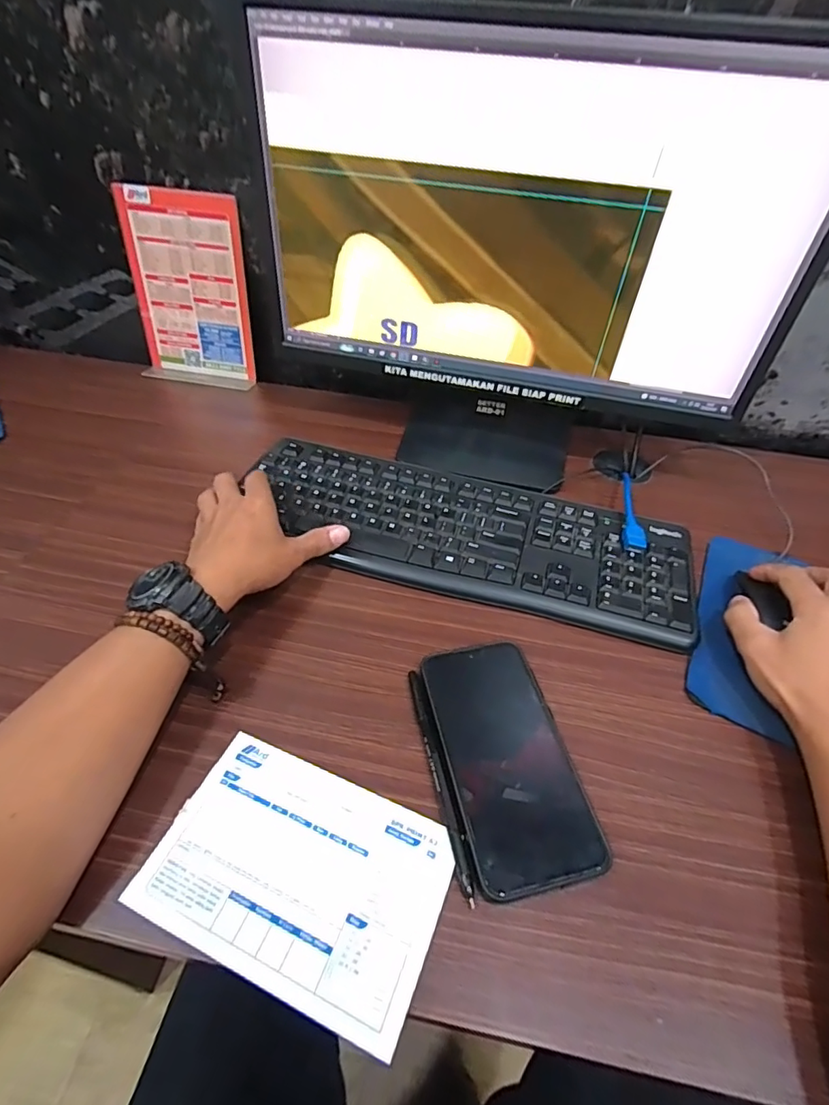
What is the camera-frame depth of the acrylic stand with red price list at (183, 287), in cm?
64.5
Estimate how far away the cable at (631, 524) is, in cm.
49.7
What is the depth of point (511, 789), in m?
0.337
